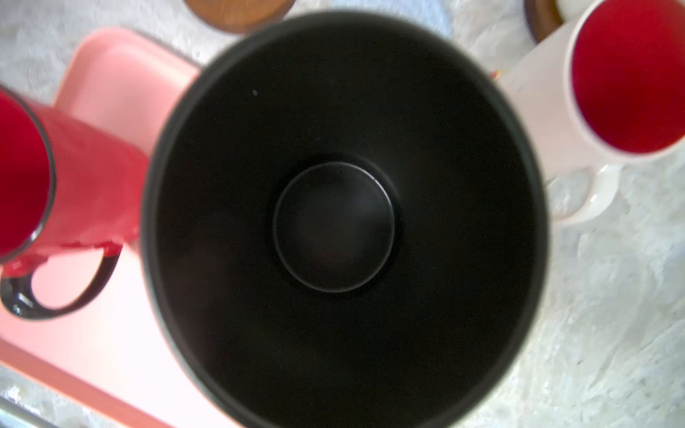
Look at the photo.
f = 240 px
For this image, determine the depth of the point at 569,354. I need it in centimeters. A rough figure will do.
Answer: Roughly 22 cm from the viewpoint.
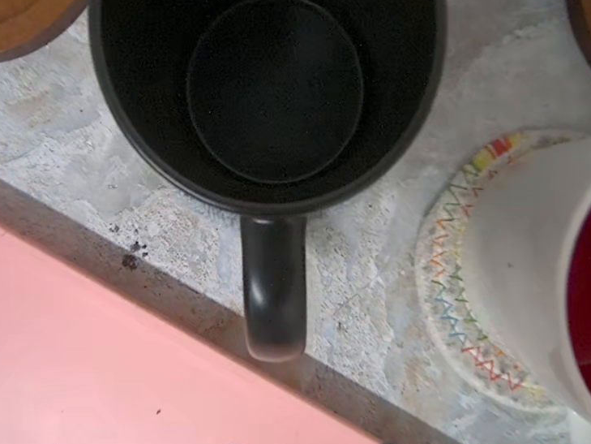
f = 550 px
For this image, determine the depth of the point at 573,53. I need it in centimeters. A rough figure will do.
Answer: Roughly 22 cm from the viewpoint.
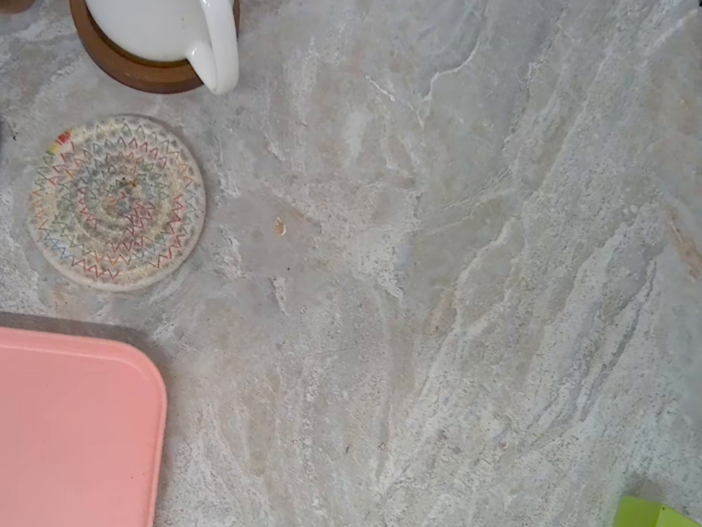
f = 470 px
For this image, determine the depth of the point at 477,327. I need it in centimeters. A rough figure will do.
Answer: Roughly 34 cm from the viewpoint.
